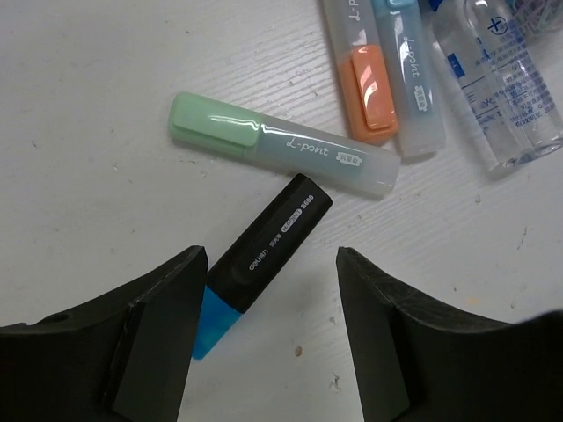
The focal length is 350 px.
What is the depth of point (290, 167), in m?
0.174
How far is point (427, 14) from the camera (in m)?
0.176
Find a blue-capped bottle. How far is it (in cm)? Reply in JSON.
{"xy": [478, 34], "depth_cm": 16.4}
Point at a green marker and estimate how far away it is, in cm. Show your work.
Position in the image: (214, 125)
Endpoints: (171, 113), (396, 178)
Apparent size = √((396 − 171)² + (178 − 113)²) = 234 px
Physical size ≈ 11.6 cm
Depth = focal length × physical size / apparent size = 350 × 11.6 / 234 = 17.4 cm
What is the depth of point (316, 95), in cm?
18.2
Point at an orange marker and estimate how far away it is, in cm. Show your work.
Position in the image: (364, 81)
Endpoints: (340, 74), (385, 65)
Apparent size = √((385 − 340)² + (74 − 65)²) = 46 px
Physical size ≈ 2.2 cm
Depth = focal length × physical size / apparent size = 350 × 2.2 / 46 = 16.7 cm
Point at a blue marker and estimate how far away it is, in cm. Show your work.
Position in the image: (266, 245)
Endpoints: (229, 249), (268, 283)
Apparent size = √((268 − 229)² + (283 − 249)²) = 52 px
Physical size ≈ 2.5 cm
Depth = focal length × physical size / apparent size = 350 × 2.5 / 52 = 16.8 cm
